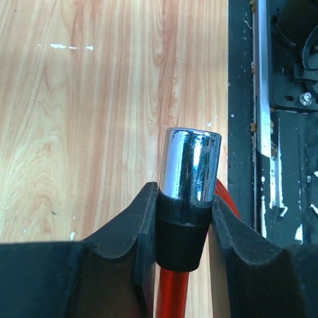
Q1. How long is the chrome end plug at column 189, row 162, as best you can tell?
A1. Somewhere around 5.8 cm.

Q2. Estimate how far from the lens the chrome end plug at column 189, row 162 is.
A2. It's roughly 11.4 cm from the lens.

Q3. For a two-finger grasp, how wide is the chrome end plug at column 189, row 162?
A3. Around 2.3 cm, I'd say.

